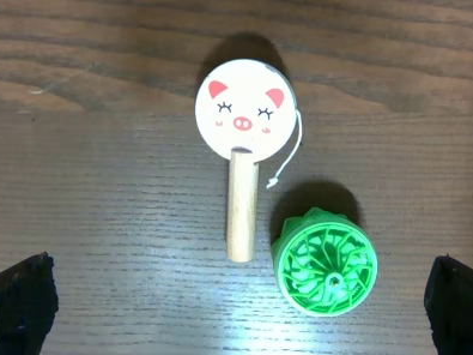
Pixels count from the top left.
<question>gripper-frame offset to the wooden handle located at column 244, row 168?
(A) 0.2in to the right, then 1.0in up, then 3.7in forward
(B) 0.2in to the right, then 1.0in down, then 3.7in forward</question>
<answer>(B)</answer>
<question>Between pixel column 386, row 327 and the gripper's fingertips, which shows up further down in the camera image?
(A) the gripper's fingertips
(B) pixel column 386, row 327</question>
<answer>(B)</answer>
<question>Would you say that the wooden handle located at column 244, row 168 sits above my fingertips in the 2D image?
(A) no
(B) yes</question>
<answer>(B)</answer>
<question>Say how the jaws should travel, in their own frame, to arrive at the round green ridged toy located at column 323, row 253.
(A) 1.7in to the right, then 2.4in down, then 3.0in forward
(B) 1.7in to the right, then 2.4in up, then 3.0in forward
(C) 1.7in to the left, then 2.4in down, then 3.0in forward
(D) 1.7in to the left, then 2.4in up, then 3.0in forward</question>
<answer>(A)</answer>
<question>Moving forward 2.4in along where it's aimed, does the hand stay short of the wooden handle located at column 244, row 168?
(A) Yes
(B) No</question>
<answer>(A)</answer>
